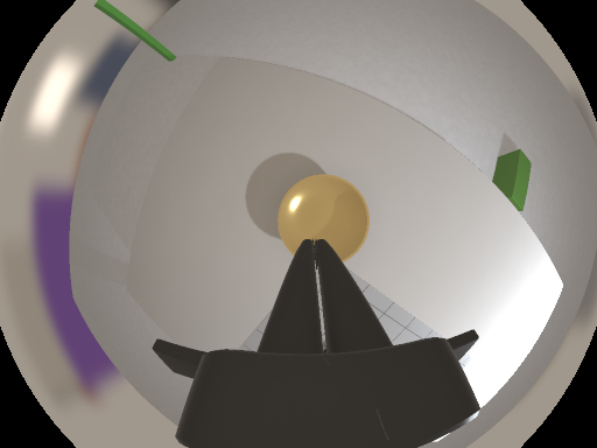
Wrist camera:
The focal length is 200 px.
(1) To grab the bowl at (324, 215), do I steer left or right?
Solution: I'm going with right.
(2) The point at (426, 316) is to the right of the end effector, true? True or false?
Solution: true
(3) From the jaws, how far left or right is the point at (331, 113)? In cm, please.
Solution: About 3.5 centimetres right.
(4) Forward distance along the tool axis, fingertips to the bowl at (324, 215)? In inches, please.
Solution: About 4.5 inches.
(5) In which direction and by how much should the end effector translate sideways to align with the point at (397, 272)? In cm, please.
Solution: 12.7 centimetres right, more or less.
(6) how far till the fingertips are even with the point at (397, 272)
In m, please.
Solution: The point at (397, 272): 0.075 metres.
